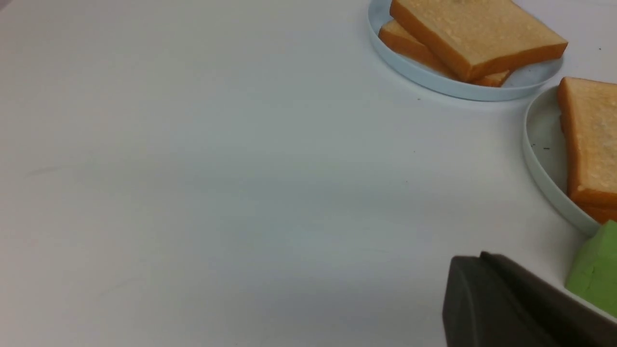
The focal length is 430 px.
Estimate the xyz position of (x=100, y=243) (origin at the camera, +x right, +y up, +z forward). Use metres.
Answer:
(-0.116, -0.036, 0.241)

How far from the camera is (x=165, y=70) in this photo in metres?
0.353

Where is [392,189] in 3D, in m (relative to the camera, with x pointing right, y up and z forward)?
(0.055, -0.007, 0.293)

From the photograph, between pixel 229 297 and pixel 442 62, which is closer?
pixel 229 297

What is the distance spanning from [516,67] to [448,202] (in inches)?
6.47

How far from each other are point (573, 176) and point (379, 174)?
0.125m

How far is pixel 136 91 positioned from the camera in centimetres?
33.0

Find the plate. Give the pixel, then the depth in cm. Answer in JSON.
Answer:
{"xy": [539, 144], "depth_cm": 33.8}

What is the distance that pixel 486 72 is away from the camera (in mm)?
361

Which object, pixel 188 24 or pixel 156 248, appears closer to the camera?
pixel 156 248

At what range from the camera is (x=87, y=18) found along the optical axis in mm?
391

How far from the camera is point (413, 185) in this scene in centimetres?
29.8

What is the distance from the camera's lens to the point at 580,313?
3.31 inches

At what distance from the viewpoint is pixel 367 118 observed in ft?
1.117

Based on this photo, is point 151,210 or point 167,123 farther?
point 167,123

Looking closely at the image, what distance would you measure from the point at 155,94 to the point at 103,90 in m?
0.038

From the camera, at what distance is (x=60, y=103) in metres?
0.312

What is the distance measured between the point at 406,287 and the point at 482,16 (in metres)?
0.278
